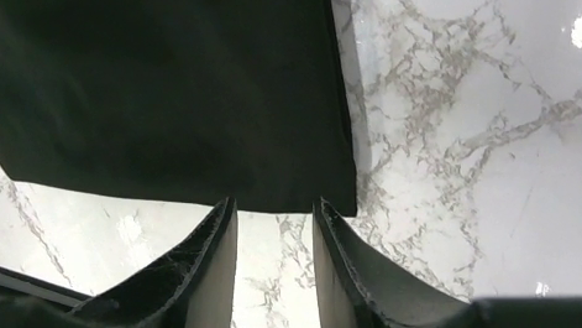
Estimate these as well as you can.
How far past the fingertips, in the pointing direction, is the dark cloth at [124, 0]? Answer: about 0.100 metres
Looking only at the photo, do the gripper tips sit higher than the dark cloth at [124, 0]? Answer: no
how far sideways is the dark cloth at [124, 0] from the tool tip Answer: left 0.064 metres
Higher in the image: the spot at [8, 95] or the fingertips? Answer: the spot at [8, 95]
